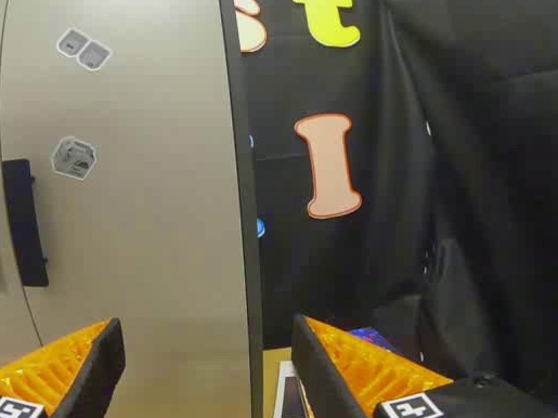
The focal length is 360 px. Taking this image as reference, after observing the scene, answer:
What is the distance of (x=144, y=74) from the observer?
312 mm

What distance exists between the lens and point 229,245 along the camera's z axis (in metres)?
0.363

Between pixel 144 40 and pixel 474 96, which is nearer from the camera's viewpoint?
pixel 144 40

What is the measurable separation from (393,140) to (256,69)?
480mm

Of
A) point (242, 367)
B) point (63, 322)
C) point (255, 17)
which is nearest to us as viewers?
point (63, 322)

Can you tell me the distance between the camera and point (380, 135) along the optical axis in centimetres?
101.5

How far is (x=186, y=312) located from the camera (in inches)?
14.49

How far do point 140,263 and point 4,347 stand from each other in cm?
27.1

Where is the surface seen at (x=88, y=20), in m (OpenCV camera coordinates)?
(-0.200, -0.236, 0.284)

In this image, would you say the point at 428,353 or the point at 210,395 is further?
the point at 428,353

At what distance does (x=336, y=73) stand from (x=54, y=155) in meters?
0.965

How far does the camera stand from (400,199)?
97.4cm

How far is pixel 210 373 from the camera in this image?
391mm

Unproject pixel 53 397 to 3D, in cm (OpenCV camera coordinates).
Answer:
(-6.6, 7.2, 7.8)

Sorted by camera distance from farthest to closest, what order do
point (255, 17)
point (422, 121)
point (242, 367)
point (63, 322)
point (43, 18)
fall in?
point (255, 17)
point (422, 121)
point (242, 367)
point (63, 322)
point (43, 18)

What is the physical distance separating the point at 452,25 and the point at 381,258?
0.797 metres

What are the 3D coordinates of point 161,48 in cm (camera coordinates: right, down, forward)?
(-11.6, -19.1, 31.0)

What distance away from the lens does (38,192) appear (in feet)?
1.009

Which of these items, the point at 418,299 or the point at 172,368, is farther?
the point at 418,299

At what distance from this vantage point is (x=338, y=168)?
1093 millimetres

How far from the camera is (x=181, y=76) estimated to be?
0.321 meters

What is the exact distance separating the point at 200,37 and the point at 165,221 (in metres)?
0.226

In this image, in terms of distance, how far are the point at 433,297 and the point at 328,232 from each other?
1.390 ft
